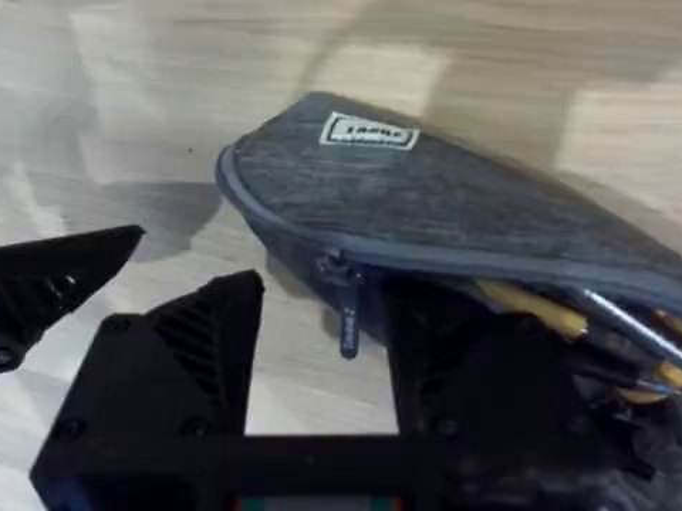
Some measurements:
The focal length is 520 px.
Between the surface at (107, 26) and the surface at (623, 372), what's closest to the camera?
Options: the surface at (623, 372) | the surface at (107, 26)
-> the surface at (623, 372)
The surface at (201, 80) and the surface at (307, 393): which of them is farther from the lens?
Options: the surface at (201, 80) | the surface at (307, 393)
-> the surface at (307, 393)
Camera distance of the surface at (509, 102)?
Options: 23.0 centimetres | 38.9 centimetres | 65.9 centimetres
-> 23.0 centimetres
Tell me the distance from the viewpoint to the surface at (472, 168).
Options: 11.9 centimetres | 20.9 centimetres | 3.9 centimetres | 6.8 centimetres
-> 20.9 centimetres
The surface at (517, 66) is how far from the camera?
Options: 22.4 centimetres | 38.7 centimetres | 7.5 centimetres | 13.0 centimetres
-> 22.4 centimetres
